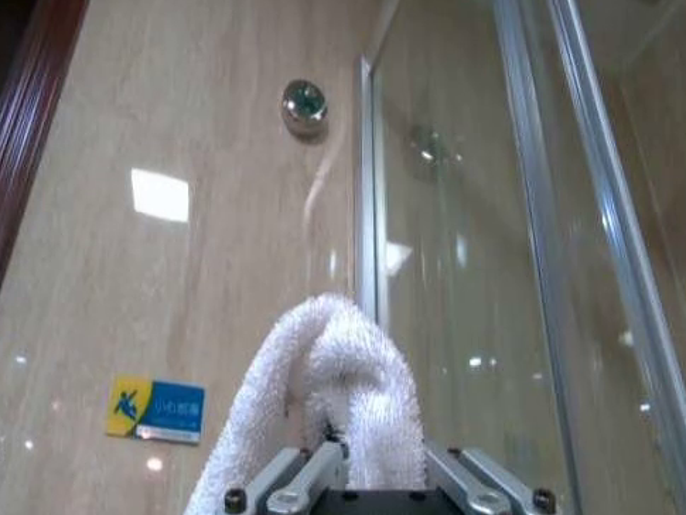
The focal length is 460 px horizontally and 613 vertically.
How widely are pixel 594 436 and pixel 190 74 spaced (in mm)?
784

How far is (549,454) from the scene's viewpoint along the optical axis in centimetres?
36.9

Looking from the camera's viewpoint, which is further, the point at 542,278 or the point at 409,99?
the point at 409,99

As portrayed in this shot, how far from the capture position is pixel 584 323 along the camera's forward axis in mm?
371

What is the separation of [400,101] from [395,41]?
0.092 meters

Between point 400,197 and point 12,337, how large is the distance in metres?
0.609

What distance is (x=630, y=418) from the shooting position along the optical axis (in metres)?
0.325

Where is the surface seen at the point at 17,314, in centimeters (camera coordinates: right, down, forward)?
(-42.8, 5.7, 60.3)

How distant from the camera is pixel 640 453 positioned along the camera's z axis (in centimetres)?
31.4

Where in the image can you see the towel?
(333, 367)

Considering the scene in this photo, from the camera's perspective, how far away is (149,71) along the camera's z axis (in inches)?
32.60

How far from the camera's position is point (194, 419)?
2.054 ft

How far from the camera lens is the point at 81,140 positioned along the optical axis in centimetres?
73.2

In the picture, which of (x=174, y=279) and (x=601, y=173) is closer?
(x=601, y=173)

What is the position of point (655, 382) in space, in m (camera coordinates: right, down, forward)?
(0.225, 0.068, 0.322)

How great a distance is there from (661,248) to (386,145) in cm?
78.3

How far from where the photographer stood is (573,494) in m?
0.335
